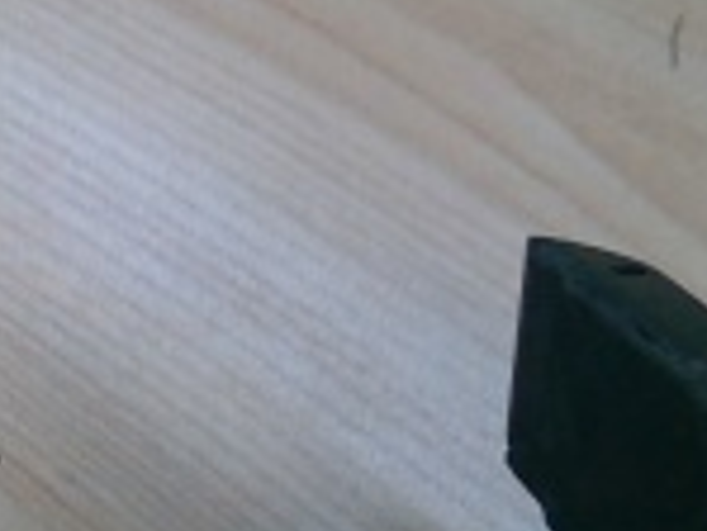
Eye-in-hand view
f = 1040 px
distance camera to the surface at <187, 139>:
6.1 inches
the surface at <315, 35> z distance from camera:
6.6 inches
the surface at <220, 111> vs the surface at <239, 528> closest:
The surface at <239, 528>
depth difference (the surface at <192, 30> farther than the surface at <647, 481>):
3.3 inches
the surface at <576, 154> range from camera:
6.3 inches
